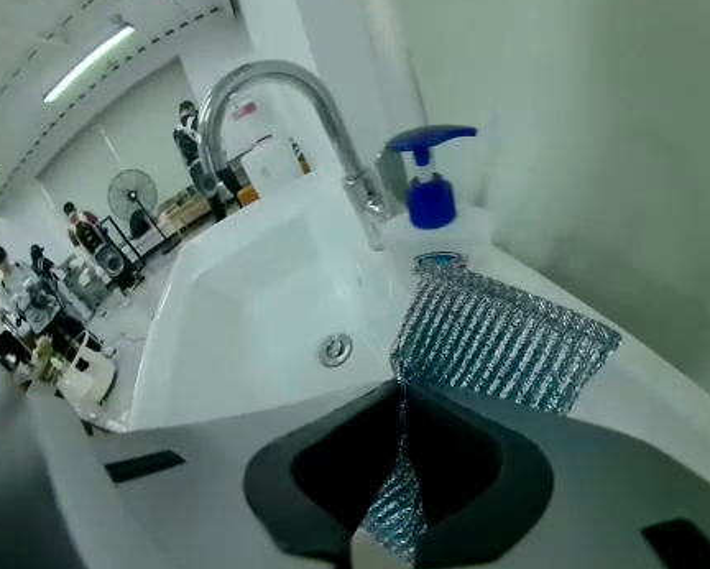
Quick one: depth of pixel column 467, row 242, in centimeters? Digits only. 13.6
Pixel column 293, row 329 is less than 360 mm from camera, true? No.
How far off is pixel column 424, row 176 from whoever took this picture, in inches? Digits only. 5.0
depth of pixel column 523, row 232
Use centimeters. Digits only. 30.7
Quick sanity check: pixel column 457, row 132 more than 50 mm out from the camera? Yes.
